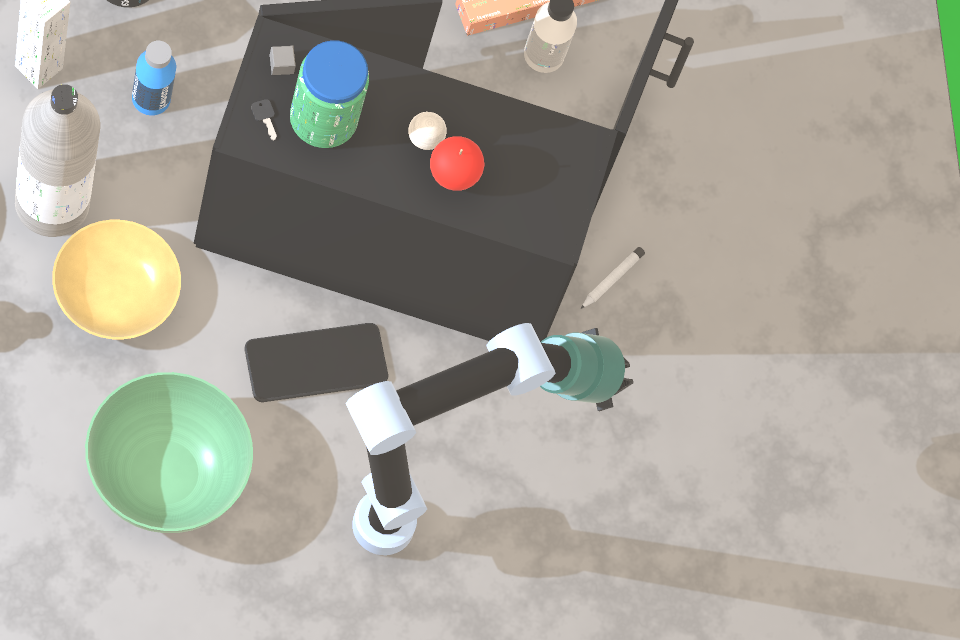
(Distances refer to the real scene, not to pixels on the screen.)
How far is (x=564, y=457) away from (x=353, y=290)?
0.316 metres

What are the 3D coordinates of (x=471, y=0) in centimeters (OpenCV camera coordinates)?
(-1.0, -38.5, 534.6)

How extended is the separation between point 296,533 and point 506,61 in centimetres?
65.8

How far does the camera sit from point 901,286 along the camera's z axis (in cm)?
532.8

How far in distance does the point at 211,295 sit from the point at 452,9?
1.575 feet

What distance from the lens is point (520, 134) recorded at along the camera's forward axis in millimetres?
5011

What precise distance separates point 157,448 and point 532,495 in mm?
440

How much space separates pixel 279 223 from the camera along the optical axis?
16.695 feet

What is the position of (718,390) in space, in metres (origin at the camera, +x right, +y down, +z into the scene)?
(0.282, 0.083, 5.248)

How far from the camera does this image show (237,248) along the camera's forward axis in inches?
204.39

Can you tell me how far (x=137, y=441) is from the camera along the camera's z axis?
512.1cm

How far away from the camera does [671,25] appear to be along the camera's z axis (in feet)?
17.749

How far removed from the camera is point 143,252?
5197 millimetres

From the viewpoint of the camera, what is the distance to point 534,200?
4.984 m
